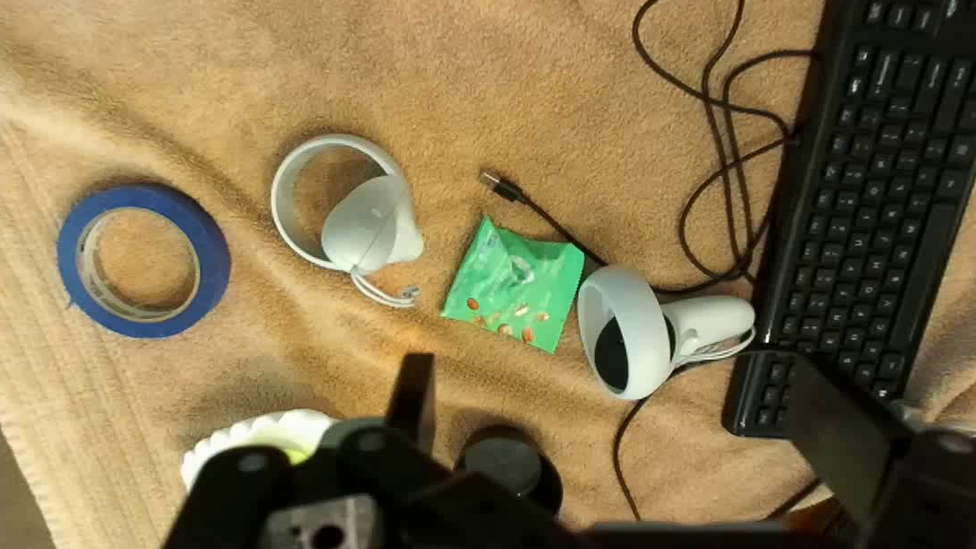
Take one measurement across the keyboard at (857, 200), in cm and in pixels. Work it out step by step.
Physical span ~ 14.2 cm
Endpoints: (778, 179), (959, 228)
Span in the image = sqrt((959 - 778)**2 + (228 - 179)**2) = 188 px
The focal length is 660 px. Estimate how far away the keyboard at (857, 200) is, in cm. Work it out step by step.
Distance from the camera = focal length * physical span / span in the image = 660 * 14.2 / 188 = 49.9 cm
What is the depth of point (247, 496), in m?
0.099
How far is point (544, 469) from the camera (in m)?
0.532
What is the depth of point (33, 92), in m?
0.436
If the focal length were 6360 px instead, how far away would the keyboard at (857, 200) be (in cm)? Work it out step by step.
Distance from the camera = focal length * physical span / span in the image = 6360 * 14.2 / 188 = 480.4 cm
